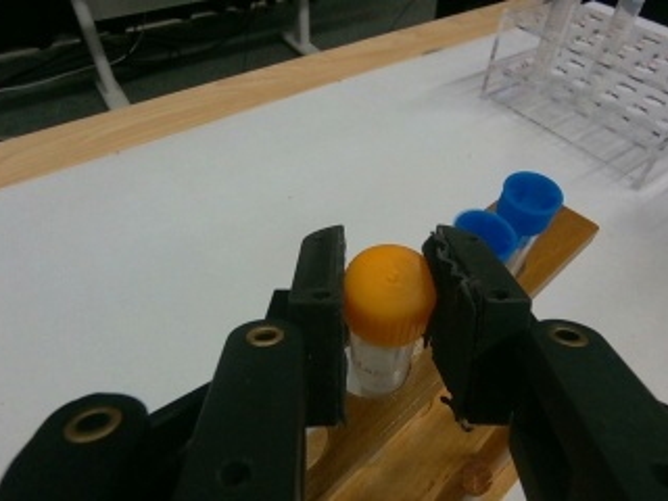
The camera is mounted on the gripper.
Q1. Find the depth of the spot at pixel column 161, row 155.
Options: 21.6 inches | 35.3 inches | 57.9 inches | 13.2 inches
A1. 13.2 inches

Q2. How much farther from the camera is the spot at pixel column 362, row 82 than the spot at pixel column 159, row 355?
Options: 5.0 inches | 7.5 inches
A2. 7.5 inches

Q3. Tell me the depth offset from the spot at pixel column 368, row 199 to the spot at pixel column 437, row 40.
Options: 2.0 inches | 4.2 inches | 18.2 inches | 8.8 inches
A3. 8.8 inches

